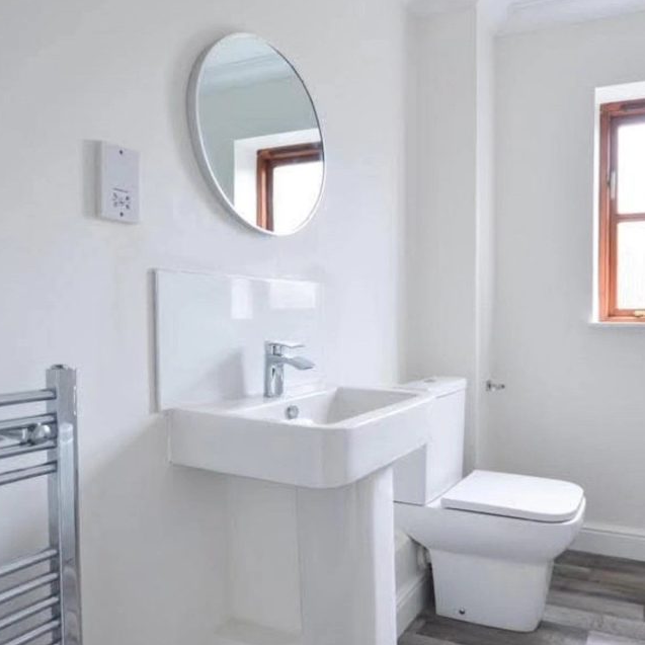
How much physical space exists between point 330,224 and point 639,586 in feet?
5.89

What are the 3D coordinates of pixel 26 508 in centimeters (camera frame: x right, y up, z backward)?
(-49, -31, -105)

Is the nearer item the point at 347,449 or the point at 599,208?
the point at 347,449

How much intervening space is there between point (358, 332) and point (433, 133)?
3.23 feet

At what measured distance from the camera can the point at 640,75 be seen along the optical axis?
2.55m

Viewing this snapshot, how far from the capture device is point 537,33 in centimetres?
272

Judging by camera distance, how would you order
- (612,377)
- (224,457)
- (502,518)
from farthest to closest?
1. (612,377)
2. (502,518)
3. (224,457)

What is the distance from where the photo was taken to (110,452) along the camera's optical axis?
120 cm

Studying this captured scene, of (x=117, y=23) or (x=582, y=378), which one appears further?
(x=582, y=378)

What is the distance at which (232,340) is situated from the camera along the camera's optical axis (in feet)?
4.92

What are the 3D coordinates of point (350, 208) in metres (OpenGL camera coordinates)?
(0.09, 0.37, -2.04)

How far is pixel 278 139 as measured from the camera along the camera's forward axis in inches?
66.7

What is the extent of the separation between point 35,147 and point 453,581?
1821 millimetres

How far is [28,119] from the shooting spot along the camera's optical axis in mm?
1049

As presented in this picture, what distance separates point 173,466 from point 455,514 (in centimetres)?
104

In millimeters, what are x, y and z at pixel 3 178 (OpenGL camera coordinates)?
(-502, 226, -1009)

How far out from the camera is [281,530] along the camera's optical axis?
57.6 inches

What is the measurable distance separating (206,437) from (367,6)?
1632 mm

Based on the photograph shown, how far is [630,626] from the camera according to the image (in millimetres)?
2024

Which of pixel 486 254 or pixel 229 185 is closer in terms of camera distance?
pixel 229 185

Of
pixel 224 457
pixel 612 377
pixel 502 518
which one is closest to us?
pixel 224 457

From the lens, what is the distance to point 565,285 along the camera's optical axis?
2678 mm

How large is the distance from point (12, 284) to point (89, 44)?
1.53 feet
